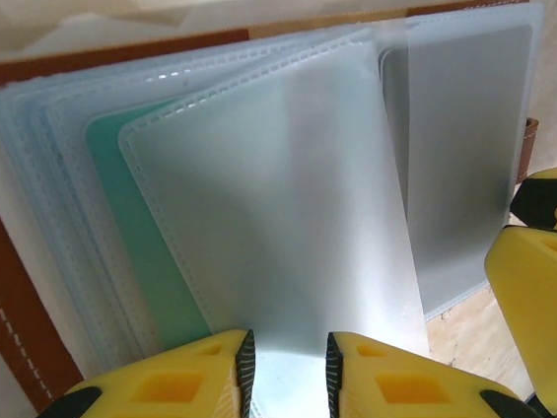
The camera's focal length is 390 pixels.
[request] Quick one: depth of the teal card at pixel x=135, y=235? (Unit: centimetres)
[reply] I'd say 7.1 centimetres.
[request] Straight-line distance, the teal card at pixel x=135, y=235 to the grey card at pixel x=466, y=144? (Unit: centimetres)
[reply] About 9.1 centimetres, straight-line.
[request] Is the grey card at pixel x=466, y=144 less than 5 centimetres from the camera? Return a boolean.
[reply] False
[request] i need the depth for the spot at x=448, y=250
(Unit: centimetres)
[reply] Looks like 12.4 centimetres.
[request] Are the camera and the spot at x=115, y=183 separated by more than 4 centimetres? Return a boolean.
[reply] True
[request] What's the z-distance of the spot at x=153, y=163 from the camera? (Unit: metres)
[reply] Roughly 0.067 metres from the viewpoint.
